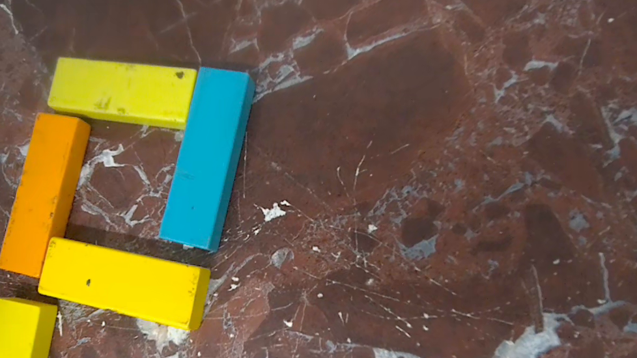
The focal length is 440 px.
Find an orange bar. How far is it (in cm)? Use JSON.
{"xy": [57, 146], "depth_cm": 25.3}
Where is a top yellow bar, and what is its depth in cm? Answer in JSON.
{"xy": [96, 89], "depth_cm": 25.3}
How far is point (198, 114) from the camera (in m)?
0.238
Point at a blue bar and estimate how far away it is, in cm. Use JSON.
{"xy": [200, 192], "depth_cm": 23.0}
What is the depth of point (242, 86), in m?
0.234
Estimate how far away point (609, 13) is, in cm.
21.5
